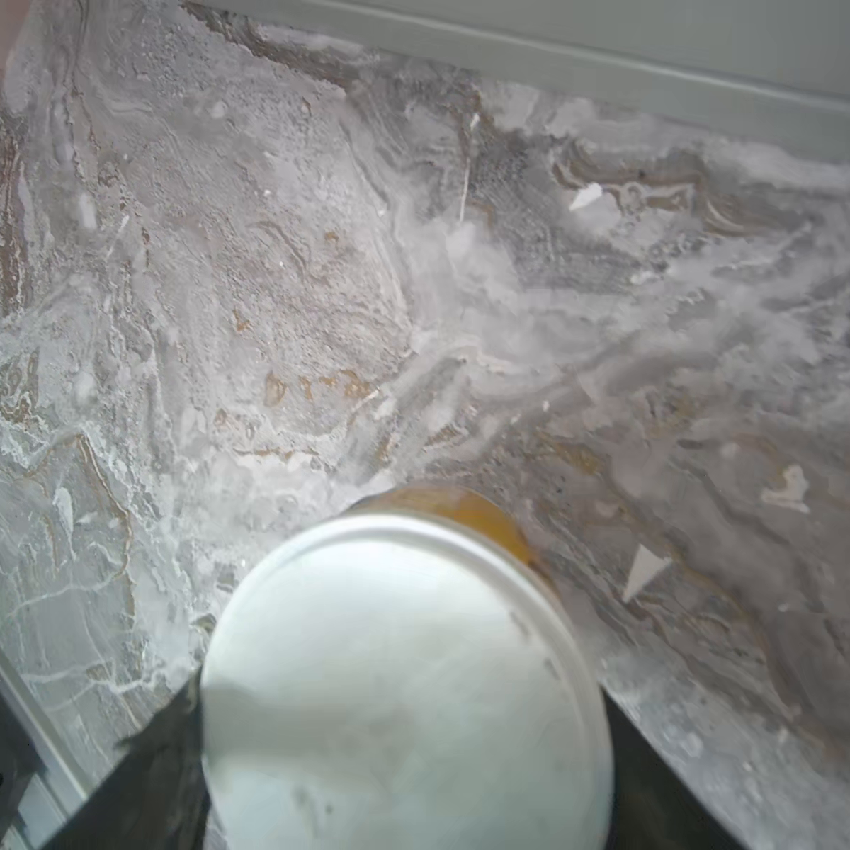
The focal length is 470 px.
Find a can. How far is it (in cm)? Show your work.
Location: (407, 721)
Edges: (203, 667), (591, 667)
Apparent size = 591 − 203 = 388 px
Physical size ≈ 6.1 cm
Distance = focal length × physical size ÷ apparent size = 470 × 6.1 ÷ 388 = 7.4 cm
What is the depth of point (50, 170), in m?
0.338
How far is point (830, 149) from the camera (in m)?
0.153
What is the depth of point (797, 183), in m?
0.159
